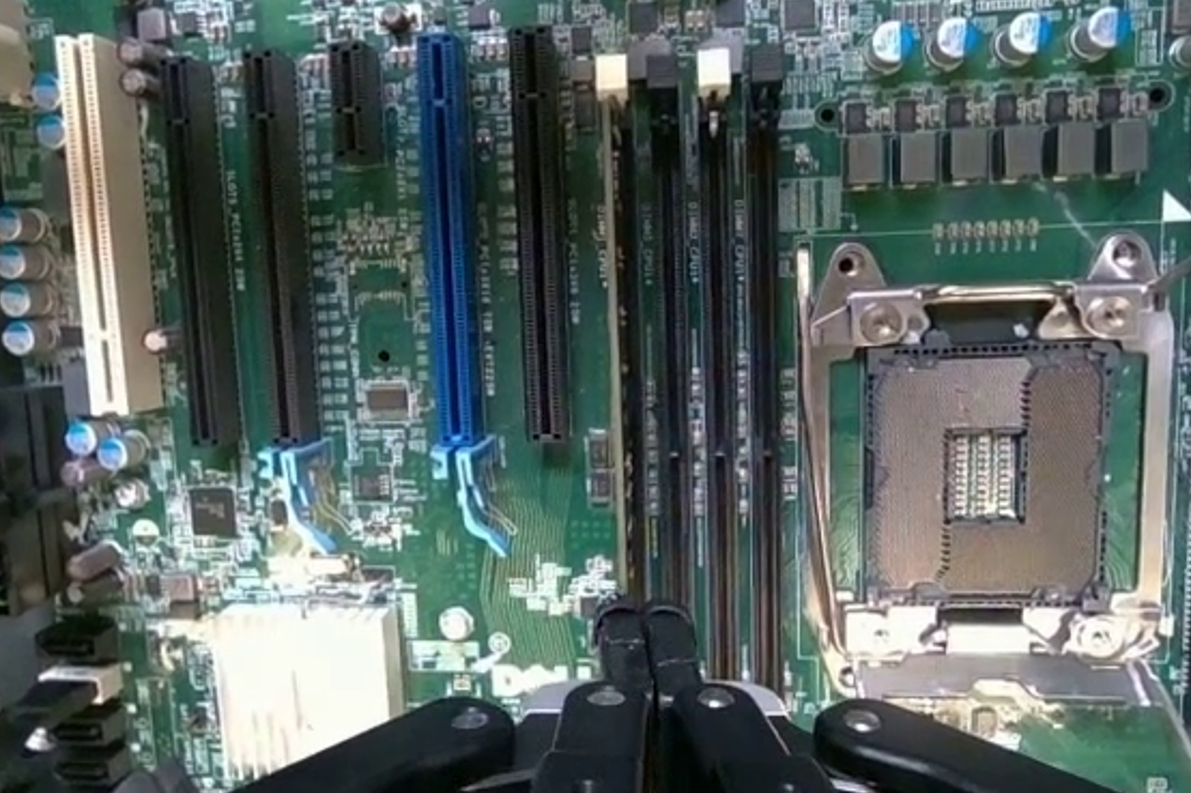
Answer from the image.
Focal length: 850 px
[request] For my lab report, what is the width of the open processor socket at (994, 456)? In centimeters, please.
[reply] 7.7 cm
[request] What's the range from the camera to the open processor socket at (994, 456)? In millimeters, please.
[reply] 184 mm
